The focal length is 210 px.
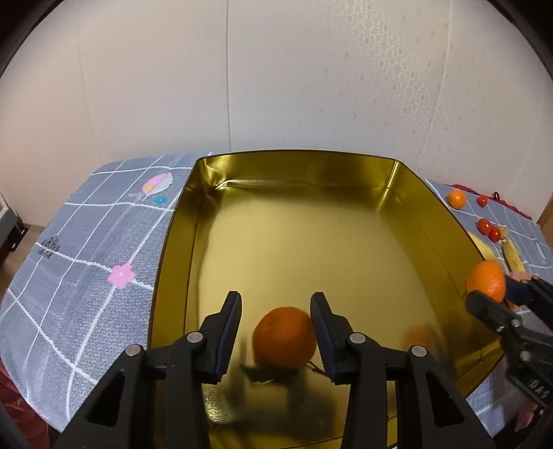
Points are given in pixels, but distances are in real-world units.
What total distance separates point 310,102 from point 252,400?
1.335 feet

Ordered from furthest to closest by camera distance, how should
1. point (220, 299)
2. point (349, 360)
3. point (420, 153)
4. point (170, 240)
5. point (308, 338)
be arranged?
point (420, 153) > point (220, 299) > point (170, 240) > point (308, 338) > point (349, 360)

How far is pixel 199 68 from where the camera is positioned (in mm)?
266

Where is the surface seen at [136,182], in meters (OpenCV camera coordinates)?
(-0.226, -0.095, 0.283)

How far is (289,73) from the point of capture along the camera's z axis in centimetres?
27.3

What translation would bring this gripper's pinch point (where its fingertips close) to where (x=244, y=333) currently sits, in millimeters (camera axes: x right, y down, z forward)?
(-23, 33, 15)

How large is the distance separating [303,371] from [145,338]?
0.123m

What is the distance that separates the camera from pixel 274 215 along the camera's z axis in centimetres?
23.2

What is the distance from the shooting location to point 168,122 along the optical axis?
346 millimetres

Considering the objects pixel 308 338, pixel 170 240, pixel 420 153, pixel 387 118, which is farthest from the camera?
pixel 420 153

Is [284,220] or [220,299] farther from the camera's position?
[284,220]

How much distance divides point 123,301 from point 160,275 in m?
0.081

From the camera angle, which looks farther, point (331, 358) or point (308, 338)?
point (308, 338)

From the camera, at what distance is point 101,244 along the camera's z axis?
7.59 inches

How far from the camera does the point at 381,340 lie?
0.141 metres

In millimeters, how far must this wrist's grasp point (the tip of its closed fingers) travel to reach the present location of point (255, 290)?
43

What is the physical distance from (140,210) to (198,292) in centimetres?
15.5

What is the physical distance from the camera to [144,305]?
0.152 m

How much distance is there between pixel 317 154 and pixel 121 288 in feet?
0.859

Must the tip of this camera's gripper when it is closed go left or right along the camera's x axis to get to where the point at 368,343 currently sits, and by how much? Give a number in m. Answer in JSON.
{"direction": "right", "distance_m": 0.037}

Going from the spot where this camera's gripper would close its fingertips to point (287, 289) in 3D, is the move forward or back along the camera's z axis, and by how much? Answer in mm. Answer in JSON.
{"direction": "forward", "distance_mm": 42}

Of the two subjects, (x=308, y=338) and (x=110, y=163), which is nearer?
(x=308, y=338)

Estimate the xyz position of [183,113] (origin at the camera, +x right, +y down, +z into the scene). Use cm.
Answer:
(-18.0, -25.0, 33.4)

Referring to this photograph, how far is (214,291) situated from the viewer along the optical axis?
6.59 inches

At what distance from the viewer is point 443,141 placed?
30.1cm

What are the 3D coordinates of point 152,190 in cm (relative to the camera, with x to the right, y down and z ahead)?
(-17.7, -7.3, 26.4)

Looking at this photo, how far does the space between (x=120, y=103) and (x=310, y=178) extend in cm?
44.7
